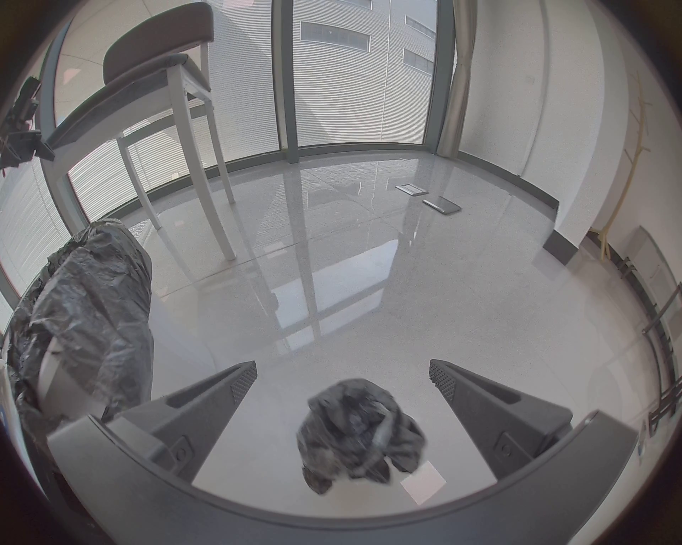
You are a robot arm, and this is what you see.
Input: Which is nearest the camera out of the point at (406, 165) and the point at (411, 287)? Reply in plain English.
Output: From the camera's viewpoint, the closer of the point at (406, 165) and the point at (411, 287) is the point at (411, 287).
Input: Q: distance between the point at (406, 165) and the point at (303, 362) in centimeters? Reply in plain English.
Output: The vector from the point at (406, 165) to the point at (303, 362) has a length of 127.6 cm.
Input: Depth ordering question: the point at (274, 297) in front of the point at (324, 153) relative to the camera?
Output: yep
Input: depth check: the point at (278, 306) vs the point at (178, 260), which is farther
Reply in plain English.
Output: Between the point at (178, 260) and the point at (278, 306), the one that lies farther from the camera is the point at (178, 260).
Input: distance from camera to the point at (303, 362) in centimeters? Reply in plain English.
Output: The camera is separated from the point at (303, 362) by 26.0 cm.
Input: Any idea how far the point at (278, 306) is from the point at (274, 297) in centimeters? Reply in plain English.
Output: A string stretched from the point at (278, 306) to the point at (274, 297) would measure 2.3 cm.
